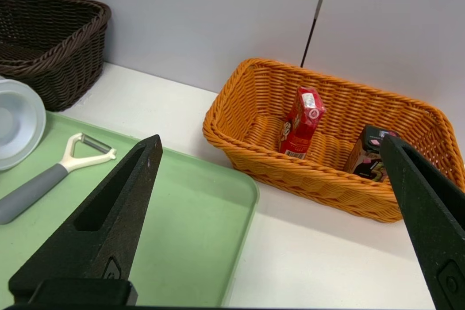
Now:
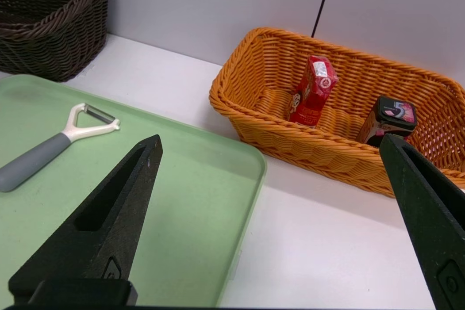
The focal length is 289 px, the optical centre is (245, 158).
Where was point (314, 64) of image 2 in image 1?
[303, 95]
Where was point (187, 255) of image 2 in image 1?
[182, 285]
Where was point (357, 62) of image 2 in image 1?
[344, 90]
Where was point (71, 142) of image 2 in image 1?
[68, 172]
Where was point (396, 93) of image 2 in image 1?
[382, 119]
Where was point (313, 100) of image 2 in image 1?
[302, 129]
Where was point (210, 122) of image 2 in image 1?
[204, 150]
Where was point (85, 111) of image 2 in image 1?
[82, 140]
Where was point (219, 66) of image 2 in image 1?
[213, 93]
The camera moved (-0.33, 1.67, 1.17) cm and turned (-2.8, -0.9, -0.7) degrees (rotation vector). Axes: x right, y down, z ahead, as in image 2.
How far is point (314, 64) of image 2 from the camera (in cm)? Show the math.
In image 1: (303, 95)
Lens distortion: small
Corrected for the turn = (303, 95) rotated by (2.8, 0.9, 0.7) degrees = (309, 81)
Parallax in y = 81 - 64 = 17 px
Pixels from centre = 81 - 158 = -77 px
Depth = (focal length * move down - pixels from centre * move ahead) / parallax = (289 * 1.67 - (-77) * 1.17) / 17 = (482.63 - (-90.09)) / 17 = 572.72 / 17 = 33.7 cm
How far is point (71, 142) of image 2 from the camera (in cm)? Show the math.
In image 1: (68, 172)
Lens distortion: small
Corrected for the turn = (68, 172) rotated by (2.8, 0.9, 0.7) degrees = (74, 156)
Parallax in y = 156 - 142 = 14 px
Pixels from centre = 156 - 158 = -2 px
Depth = (focal length * move down - pixels from centre * move ahead) / parallax = (289 * 1.67 - (-2) * 1.17) / 14 = (482.63 - (-2.34)) / 14 = 484.97 / 14 = 34.6 cm
